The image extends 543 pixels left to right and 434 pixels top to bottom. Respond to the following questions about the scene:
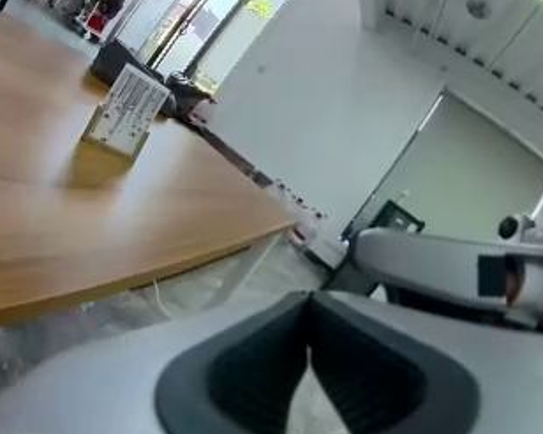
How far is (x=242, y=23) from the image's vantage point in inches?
131.62

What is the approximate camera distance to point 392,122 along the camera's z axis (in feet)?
8.517

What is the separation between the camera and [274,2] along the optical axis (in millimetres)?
3154

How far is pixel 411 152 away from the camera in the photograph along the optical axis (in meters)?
2.692

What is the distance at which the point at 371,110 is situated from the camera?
8.678 feet

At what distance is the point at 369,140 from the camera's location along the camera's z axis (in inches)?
106.06

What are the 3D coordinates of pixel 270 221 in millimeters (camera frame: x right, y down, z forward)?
(-2, 12, 697)

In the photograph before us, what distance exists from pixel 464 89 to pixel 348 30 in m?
1.543

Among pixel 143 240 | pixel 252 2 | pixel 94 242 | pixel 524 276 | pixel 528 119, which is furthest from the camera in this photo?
pixel 252 2

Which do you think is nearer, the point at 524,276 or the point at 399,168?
the point at 524,276

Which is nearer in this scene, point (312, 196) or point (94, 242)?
point (94, 242)

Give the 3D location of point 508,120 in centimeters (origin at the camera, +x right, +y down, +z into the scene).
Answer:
(258.4, -93.6, 211.7)

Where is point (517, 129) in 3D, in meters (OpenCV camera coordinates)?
(2.683, -0.833, 2.098)

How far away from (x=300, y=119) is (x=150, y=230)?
2.835 metres

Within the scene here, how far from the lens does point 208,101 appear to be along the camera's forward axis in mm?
3160

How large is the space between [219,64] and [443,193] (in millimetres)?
3500

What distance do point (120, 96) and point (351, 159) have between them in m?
2.675

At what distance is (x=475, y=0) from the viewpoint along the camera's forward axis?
3.712 feet

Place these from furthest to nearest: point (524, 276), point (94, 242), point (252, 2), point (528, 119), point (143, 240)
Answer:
point (252, 2), point (528, 119), point (143, 240), point (94, 242), point (524, 276)

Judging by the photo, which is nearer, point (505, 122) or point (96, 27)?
point (505, 122)

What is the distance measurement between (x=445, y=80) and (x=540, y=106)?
117.1 centimetres

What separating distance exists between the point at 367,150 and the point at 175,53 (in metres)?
3.131

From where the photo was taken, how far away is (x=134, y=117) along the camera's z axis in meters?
0.422
